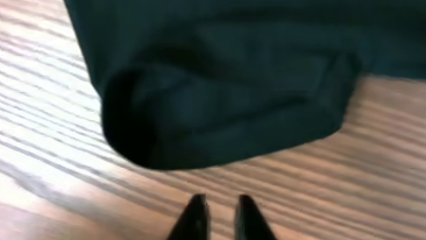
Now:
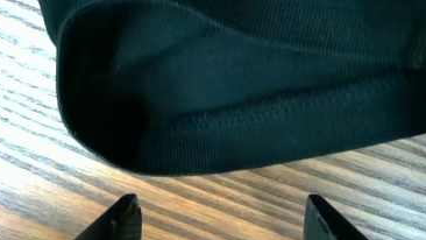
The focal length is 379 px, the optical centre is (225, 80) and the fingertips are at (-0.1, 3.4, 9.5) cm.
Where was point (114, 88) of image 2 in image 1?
[133, 115]
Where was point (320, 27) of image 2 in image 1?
[253, 74]
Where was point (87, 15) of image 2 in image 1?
[117, 73]
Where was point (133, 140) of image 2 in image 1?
[147, 150]
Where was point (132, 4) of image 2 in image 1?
[145, 67]
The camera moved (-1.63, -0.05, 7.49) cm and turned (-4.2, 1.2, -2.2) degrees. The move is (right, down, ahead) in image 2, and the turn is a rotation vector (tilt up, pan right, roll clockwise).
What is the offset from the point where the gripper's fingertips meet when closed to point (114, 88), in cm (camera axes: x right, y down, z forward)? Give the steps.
In image 1: (133, 115)
Lens distortion: small
Corrected for the turn = (133, 115) rotated by (4.2, -1.2, 2.2) degrees = (124, 84)
Shift in x = 124 - 114 = 10 px
Pixels from centre = 124 - 225 = -101 px
Depth = (focal length * move right - pixels from centre * move ahead) / shift = (379 * (-1.63) - (-101) * 7.49) / 10 = (-617.77 - (-756.49)) / 10 = 138.72 / 10 = 13.9 cm
Right of the camera = (x - centre x) * depth / focal length = (114 - 225) * 13.9 / 379 = -4.1 cm
Down from the camera = (y - centre y) * depth / focal length = (88 - 80) * 13.9 / 379 = 0.3 cm
Offset = (right, down, depth) - fingertips = (-4.1, 0.3, 13.9) - (-0.1, 3.4, 9.5) = (-4.0, -3.1, 4.4) cm
Between the fingers? no
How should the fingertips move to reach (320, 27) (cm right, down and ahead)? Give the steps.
In image 1: (253, 74)
Lens distortion: small
Corrected for the turn = (253, 74) rotated by (4.2, -1.2, 2.2) degrees = (246, 47)
Shift in x = 246 - 320 = -74 px
Pixels from centre = 246 - 225 = 21 px
Depth = (focal length * move right - pixels from centre * move ahead) / shift = (379 * (-1.63) - 21 * 7.49) / (-74) = (-617.77 - 157.29) / (-74) = -775.06 / (-74) = 10.5 cm
Right of the camera = (x - centre x) * depth / focal length = (320 - 225) * 10.5 / 379 = 2.6 cm
Down from the camera = (y - centre y) * depth / focal length = (27 - 80) * 10.5 / 379 = -1.5 cm
Offset = (right, down, depth) - fingertips = (2.6, -1.5, 10.5) - (-0.1, 3.4, 9.5) = (2.7, -4.9, 1.0) cm
Between the fingers? no
